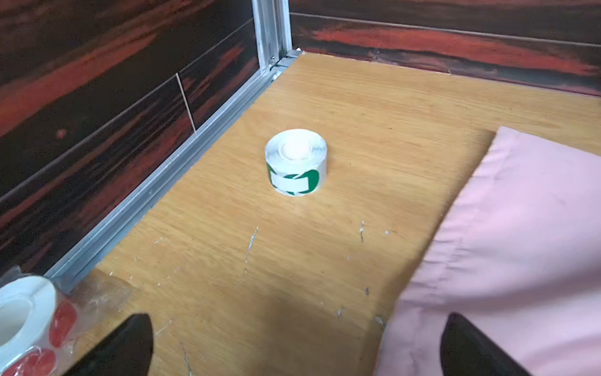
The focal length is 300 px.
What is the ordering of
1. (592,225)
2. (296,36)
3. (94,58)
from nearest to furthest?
1. (592,225)
2. (94,58)
3. (296,36)

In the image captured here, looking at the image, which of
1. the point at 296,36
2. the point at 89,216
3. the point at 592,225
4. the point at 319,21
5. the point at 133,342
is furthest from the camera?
the point at 296,36

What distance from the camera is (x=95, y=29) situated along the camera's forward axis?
24.5 centimetres

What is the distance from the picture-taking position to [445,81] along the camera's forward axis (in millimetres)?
362

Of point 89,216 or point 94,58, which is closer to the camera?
point 94,58

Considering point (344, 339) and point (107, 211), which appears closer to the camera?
point (344, 339)

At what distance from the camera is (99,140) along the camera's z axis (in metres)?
0.280

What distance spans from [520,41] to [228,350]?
16.74 inches

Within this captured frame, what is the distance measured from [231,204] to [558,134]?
1.032 feet

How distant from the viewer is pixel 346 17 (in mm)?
415

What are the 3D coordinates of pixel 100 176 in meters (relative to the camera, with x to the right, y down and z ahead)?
(-0.200, -0.011, 0.292)

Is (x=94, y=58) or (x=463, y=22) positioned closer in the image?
(x=94, y=58)

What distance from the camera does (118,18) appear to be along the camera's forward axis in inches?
10.17

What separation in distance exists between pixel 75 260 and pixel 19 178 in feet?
0.295

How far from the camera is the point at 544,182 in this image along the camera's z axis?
0.791 feet

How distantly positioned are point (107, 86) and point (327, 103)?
8.95 inches

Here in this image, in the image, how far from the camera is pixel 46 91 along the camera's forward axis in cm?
22.8

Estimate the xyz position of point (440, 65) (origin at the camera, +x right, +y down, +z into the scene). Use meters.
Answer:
(0.192, -0.159, 0.404)

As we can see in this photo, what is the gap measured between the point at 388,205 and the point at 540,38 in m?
0.280

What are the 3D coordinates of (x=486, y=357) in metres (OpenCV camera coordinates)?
(0.045, 0.038, 0.077)

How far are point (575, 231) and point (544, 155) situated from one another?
6.4 centimetres

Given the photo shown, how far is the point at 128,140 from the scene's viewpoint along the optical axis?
1.010 feet

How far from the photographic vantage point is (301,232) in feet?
0.776
